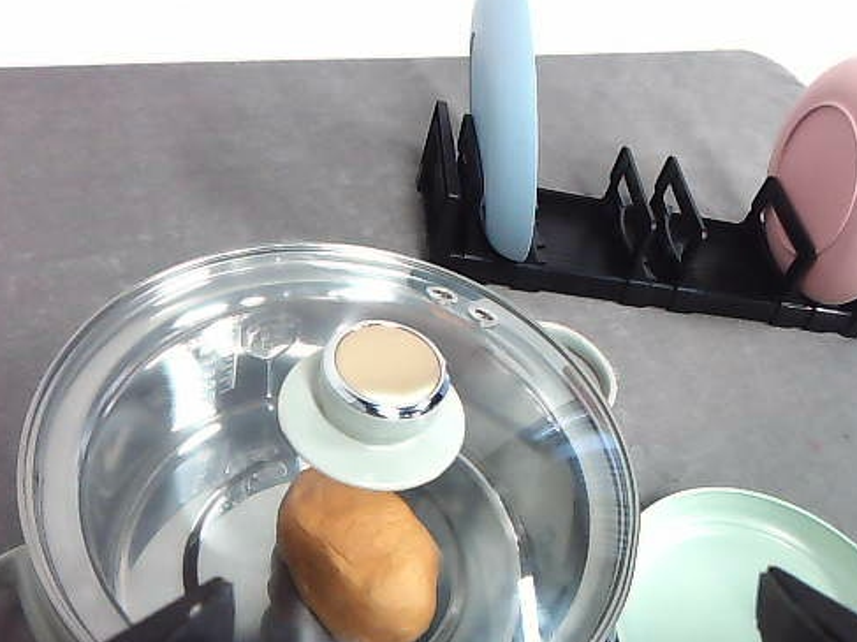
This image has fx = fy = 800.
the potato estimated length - 8.9 cm
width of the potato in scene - 6.2 cm
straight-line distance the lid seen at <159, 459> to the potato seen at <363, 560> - 11.0 cm
